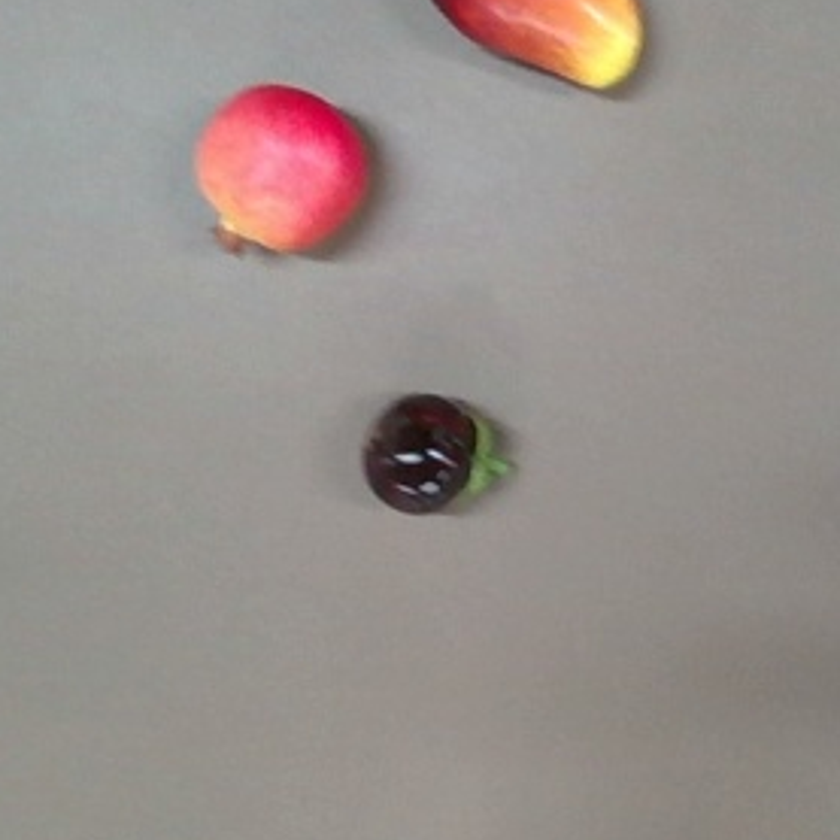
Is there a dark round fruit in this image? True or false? true
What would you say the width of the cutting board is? no cutting board visible
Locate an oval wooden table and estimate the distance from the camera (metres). not found
